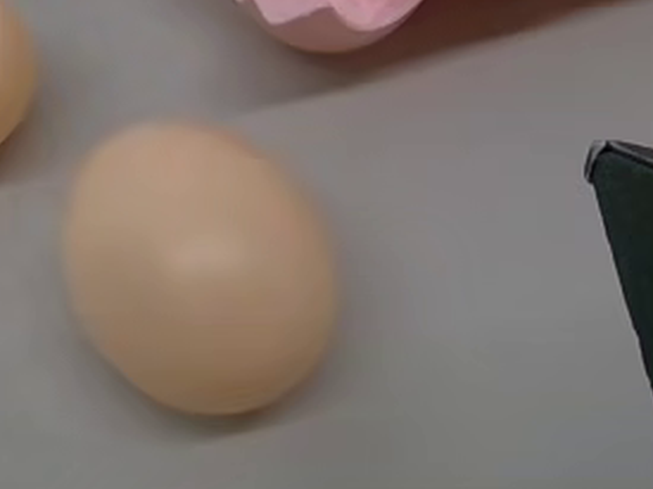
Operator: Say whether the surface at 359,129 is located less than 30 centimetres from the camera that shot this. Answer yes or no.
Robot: yes
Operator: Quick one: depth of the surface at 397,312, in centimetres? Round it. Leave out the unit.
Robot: 16
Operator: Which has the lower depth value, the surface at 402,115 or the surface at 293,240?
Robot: surface at 293,240
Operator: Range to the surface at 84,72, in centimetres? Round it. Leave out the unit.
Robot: 19
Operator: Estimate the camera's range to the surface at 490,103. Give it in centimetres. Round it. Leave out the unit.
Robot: 19
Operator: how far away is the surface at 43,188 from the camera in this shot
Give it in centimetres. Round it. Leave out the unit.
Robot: 17
